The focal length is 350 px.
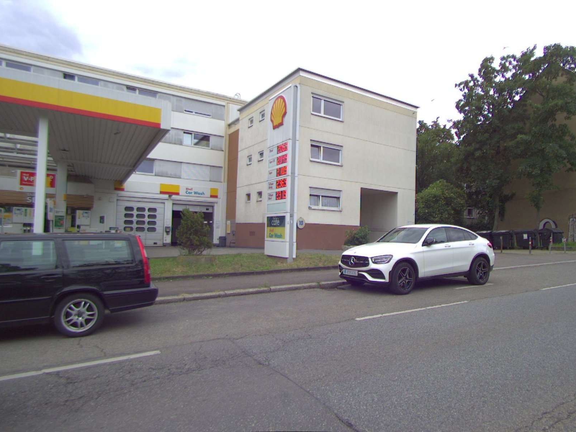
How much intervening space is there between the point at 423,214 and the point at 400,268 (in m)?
27.0

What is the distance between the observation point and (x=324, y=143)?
21534mm

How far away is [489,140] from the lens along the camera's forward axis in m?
29.6

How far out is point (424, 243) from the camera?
28.1 ft

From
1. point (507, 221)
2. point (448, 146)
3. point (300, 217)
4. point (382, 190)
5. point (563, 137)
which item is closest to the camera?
point (300, 217)

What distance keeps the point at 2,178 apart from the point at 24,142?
9584 millimetres

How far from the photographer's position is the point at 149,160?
29050mm

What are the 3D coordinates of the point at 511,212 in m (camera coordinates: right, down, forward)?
(20.72, -0.32, 32.52)

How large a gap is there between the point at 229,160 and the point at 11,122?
62.4 feet

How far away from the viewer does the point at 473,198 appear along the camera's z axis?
43.0 meters

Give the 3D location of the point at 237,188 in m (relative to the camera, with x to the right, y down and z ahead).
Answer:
(-3.88, -2.04, 27.29)

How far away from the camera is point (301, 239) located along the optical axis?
2045 cm

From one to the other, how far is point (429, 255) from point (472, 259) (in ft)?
5.61

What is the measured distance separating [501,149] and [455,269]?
30.3 meters

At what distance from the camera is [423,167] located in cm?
3974

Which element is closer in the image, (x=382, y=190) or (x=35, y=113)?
(x=35, y=113)

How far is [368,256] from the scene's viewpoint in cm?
816

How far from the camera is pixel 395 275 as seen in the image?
26.3 ft

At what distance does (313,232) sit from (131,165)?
425 inches

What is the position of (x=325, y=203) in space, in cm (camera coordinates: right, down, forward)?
(228, -76, 2170)

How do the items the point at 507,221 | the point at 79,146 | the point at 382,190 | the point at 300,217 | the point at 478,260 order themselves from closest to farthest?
the point at 478,260 < the point at 79,146 < the point at 300,217 < the point at 382,190 < the point at 507,221

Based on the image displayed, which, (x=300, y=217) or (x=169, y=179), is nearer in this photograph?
(x=300, y=217)

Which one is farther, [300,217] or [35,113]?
[300,217]
